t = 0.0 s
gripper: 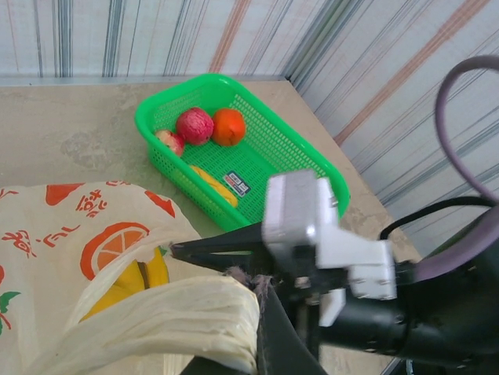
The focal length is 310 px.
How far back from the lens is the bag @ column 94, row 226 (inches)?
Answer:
10.3
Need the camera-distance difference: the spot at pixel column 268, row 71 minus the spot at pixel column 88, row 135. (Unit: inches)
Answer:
15.6
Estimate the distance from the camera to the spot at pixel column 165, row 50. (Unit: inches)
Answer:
26.1
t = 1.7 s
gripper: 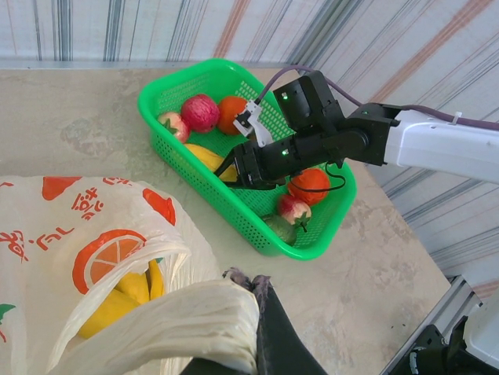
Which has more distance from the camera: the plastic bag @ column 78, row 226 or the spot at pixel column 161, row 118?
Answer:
spot at pixel column 161, row 118
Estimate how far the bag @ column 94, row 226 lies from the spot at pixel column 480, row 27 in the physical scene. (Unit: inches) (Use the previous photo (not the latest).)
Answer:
31.0
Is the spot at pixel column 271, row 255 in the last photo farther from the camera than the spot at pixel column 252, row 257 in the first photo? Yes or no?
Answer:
Yes.
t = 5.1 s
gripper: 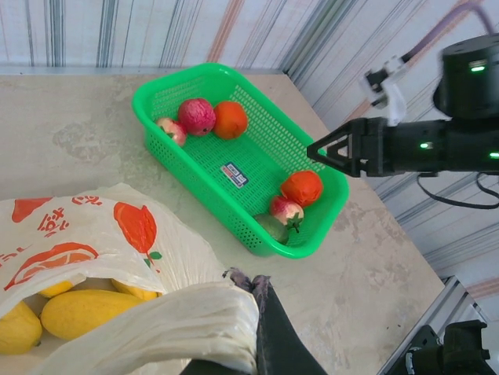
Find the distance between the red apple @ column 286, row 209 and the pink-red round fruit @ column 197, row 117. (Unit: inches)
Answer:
9.0
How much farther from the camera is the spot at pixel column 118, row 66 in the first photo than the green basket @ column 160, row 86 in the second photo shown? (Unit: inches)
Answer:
5.8
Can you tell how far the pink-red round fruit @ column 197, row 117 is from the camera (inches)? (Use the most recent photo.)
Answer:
21.6
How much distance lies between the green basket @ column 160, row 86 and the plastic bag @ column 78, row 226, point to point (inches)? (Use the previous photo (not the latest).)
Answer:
12.1
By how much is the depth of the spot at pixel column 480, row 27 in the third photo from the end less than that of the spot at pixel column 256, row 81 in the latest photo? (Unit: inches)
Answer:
8.2
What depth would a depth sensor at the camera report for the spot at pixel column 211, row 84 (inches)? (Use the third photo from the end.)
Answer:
24.0
